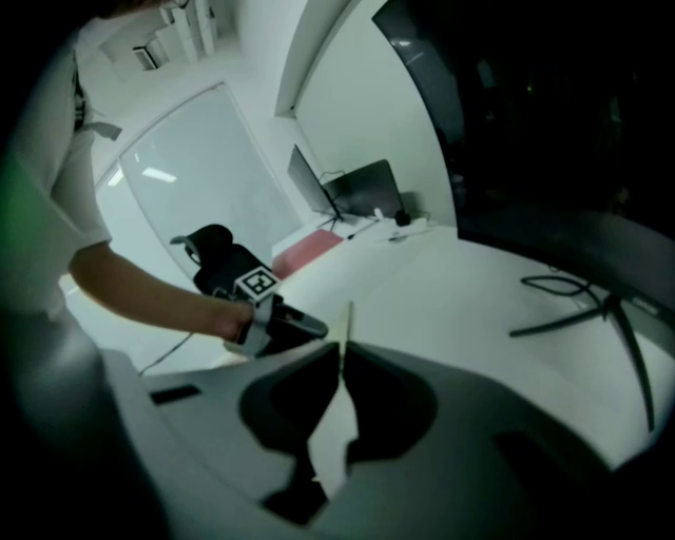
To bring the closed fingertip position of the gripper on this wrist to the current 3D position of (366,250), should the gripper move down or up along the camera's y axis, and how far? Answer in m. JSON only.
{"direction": "up", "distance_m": 0.113}

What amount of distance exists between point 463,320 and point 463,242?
0.239 metres

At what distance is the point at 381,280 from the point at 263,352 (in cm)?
30.9

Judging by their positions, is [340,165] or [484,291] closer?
[484,291]

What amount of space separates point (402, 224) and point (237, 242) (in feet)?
4.604

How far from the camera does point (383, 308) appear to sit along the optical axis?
0.328 metres

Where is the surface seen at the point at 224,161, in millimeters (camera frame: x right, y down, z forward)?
(-1014, -908, 1030)

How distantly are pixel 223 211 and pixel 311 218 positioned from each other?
0.808 metres

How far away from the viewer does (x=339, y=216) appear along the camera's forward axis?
72.4cm

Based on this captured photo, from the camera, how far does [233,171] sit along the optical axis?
109.0 cm

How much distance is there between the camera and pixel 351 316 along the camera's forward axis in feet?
1.147

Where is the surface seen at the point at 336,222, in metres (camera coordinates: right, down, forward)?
(-0.033, -0.295, 1.008)

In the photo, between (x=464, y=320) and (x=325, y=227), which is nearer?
(x=464, y=320)

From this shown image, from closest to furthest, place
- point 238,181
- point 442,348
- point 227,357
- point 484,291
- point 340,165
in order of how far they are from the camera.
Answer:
1. point 442,348
2. point 484,291
3. point 340,165
4. point 238,181
5. point 227,357

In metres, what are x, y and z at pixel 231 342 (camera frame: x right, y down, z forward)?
(-0.187, 0.127, 0.222)

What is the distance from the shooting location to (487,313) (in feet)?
0.681

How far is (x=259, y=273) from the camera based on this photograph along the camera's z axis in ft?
0.964

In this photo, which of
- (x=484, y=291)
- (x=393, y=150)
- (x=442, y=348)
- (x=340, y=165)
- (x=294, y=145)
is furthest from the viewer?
(x=340, y=165)

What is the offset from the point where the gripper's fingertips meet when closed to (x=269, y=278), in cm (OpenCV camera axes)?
(-13.4, -3.0, 18.6)

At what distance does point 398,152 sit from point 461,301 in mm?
666

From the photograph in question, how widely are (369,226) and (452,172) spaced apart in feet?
1.775

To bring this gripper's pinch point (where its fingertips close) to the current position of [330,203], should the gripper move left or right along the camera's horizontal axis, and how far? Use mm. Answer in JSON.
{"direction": "left", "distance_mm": 44}

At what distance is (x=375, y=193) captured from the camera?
634 mm

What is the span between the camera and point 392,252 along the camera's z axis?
1.555 ft

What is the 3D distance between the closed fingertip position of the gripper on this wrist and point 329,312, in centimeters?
29.2

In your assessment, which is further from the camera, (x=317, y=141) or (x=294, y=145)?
(x=317, y=141)

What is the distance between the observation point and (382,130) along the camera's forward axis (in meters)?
0.570
